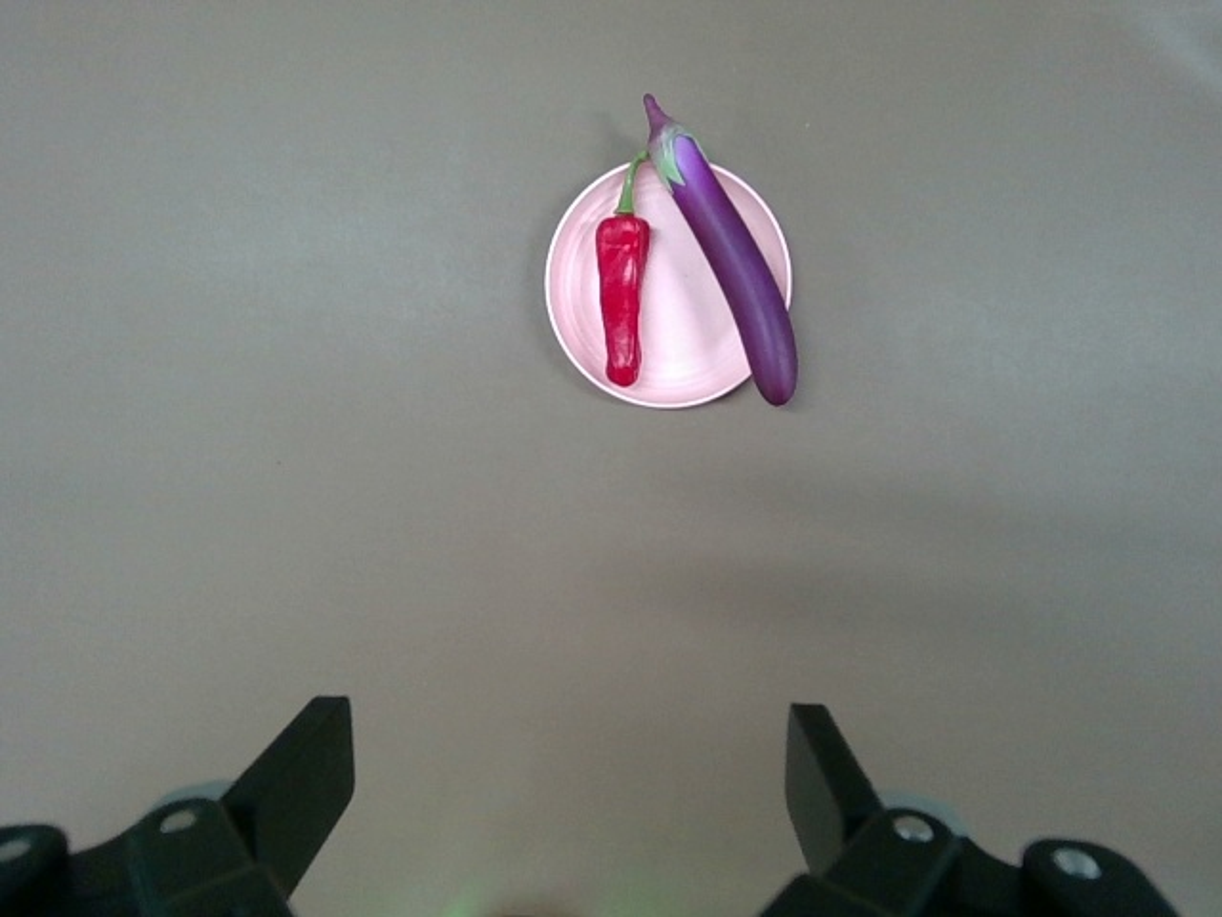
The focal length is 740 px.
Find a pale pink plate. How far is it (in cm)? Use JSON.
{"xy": [678, 365], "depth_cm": 62.1}
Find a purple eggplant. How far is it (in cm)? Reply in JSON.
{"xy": [736, 268], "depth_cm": 56.0}
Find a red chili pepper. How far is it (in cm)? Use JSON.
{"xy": [621, 297], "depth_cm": 59.1}
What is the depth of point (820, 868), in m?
0.119
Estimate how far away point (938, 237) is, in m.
0.617
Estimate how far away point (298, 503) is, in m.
0.640
